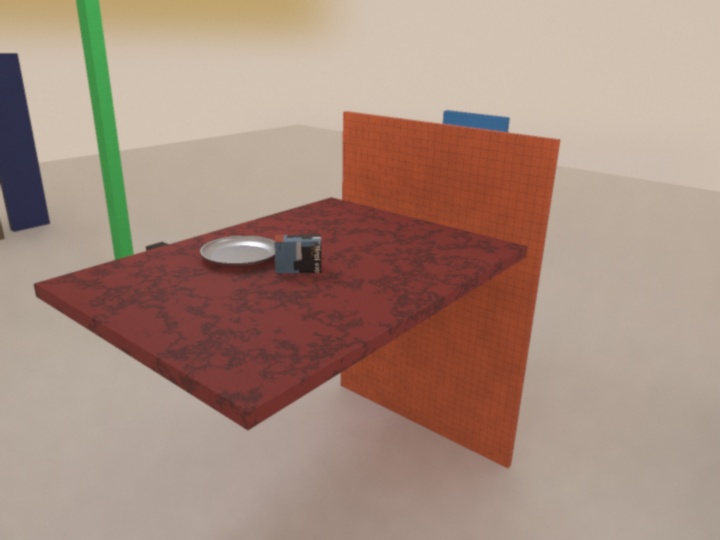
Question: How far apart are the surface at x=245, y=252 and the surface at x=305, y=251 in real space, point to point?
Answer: 17 cm

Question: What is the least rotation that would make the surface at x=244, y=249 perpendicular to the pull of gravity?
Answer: 1°

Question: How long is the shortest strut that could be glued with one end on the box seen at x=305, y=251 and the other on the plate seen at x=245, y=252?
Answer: 1 cm

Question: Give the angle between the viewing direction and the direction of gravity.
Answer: 67°

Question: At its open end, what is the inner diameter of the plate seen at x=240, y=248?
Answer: 16 cm

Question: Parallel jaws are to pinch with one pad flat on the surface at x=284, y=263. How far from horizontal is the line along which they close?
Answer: 0°

